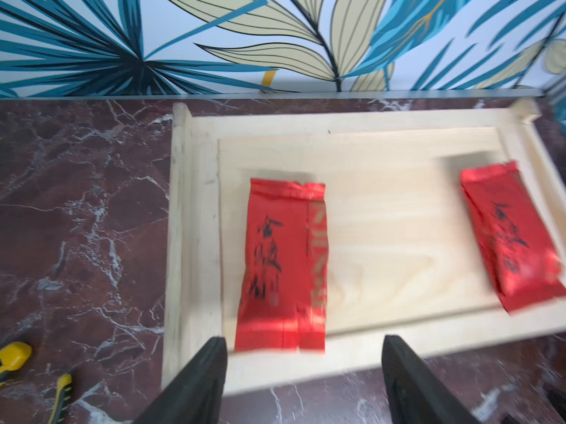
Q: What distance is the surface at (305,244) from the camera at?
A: 15.8 cm
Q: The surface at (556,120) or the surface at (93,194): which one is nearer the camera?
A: the surface at (93,194)
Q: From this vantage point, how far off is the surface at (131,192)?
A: 40.3 cm
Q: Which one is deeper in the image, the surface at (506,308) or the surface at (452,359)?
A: the surface at (452,359)
